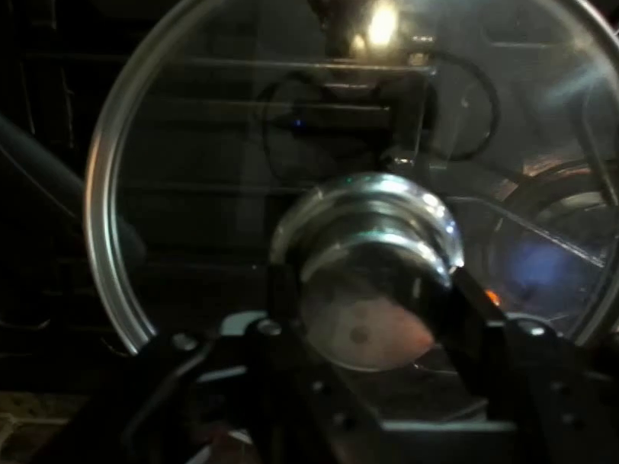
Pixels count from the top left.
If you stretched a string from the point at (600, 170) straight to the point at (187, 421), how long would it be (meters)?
0.156 m.

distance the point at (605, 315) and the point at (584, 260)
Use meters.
0.020 m.

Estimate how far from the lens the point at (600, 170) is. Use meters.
0.193 m.

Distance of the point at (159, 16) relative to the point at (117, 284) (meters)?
0.165 m.

